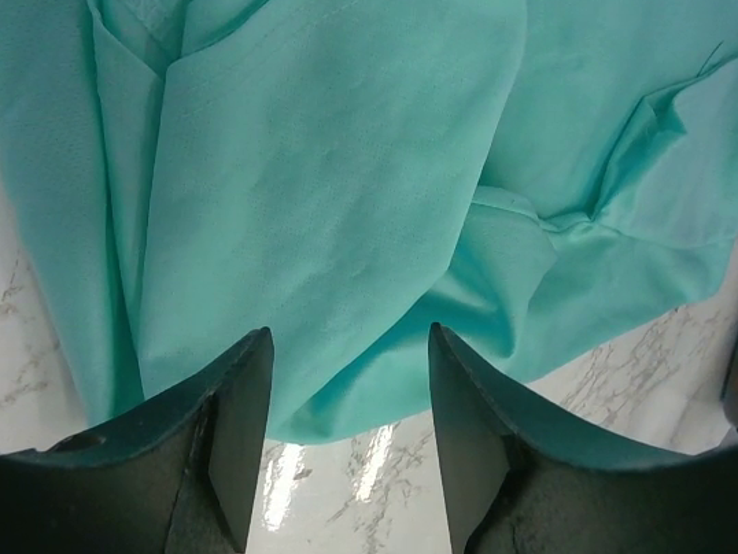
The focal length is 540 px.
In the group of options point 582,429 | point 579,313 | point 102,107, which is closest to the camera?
point 582,429

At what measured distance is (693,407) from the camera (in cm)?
60.3

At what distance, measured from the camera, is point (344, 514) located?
1.075 ft

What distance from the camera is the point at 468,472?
0.333 ft

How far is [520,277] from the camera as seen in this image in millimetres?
238

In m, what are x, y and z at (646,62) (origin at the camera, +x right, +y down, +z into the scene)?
(0.145, -0.112, 0.282)

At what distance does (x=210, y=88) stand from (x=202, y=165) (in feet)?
0.075

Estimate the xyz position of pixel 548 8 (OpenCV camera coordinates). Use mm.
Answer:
(76, -114, 228)

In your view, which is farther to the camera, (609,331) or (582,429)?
(609,331)

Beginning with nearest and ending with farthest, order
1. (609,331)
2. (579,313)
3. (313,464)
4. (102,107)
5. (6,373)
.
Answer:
(102,107) < (6,373) < (313,464) < (579,313) < (609,331)

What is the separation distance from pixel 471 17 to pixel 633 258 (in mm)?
240

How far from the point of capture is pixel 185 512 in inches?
2.94

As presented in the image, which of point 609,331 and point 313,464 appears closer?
point 313,464

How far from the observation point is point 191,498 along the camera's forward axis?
3.02 inches

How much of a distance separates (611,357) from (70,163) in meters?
0.399

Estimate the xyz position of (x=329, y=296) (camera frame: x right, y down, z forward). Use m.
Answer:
(-0.015, 0.007, 0.203)

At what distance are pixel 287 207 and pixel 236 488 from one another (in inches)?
4.00

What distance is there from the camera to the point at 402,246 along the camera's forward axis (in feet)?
0.664

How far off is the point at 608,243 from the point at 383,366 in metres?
0.179

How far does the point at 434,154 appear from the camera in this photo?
19.6cm

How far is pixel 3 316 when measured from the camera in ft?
0.552

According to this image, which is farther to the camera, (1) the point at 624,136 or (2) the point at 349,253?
(1) the point at 624,136

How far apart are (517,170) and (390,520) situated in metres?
0.242
